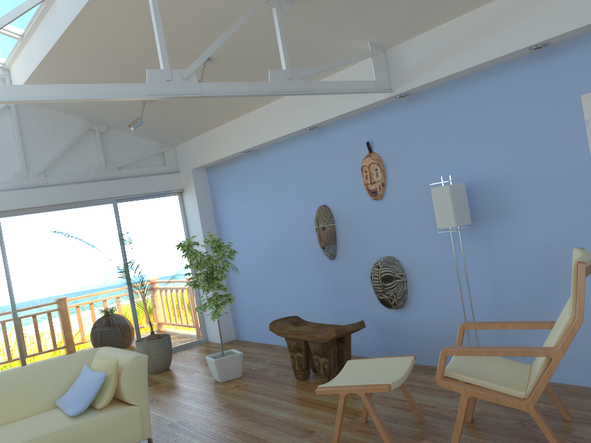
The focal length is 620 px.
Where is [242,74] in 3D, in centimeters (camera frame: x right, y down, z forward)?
(-47, -131, 551)

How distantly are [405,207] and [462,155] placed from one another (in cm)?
73

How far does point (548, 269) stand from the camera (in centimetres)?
406

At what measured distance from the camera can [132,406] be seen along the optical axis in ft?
13.9

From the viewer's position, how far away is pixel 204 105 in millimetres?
6392

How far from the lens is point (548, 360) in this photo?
303 cm

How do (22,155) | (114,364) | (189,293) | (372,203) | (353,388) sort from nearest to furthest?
1. (353,388)
2. (114,364)
3. (372,203)
4. (22,155)
5. (189,293)

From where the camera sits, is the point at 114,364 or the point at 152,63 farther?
the point at 152,63

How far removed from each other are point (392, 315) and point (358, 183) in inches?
47.4

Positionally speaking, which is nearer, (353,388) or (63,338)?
(353,388)

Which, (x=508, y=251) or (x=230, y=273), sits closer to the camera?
(x=508, y=251)

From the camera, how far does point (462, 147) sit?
177 inches

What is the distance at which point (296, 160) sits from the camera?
619cm

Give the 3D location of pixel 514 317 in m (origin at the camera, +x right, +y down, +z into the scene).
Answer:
(1.56, 0.68, 4.34)

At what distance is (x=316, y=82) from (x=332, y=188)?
1.65 meters

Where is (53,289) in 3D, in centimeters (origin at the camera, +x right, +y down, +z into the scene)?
(-272, 77, 698)

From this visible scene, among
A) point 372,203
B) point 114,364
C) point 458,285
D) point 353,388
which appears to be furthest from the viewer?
point 372,203

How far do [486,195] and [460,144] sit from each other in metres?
0.43

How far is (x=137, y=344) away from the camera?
663 cm

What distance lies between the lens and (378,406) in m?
4.30

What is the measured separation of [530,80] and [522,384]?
1.95 metres

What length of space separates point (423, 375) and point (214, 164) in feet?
12.6

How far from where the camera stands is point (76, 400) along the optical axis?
414cm
